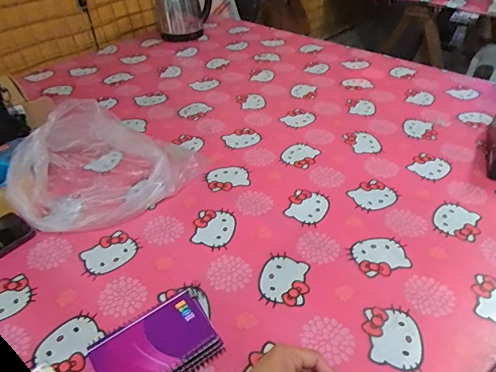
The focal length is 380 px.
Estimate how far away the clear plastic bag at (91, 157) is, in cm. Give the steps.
Edge pixels: (9, 165), (203, 165)
Actual span ≈ 35.2 cm
Apparent span = 203 − 9 = 194 px
Distance from the camera = focal length × actual span / apparent span = 380 × 35.2 / 194 = 68.9 cm
